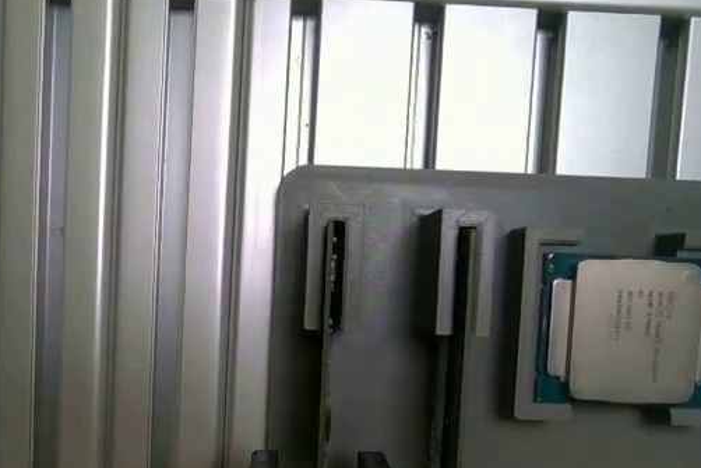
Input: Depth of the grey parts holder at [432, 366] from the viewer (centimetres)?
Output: Approx. 17.6 centimetres.
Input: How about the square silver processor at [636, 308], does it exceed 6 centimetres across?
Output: No.
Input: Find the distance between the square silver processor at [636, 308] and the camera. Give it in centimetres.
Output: Approx. 15.9 centimetres.
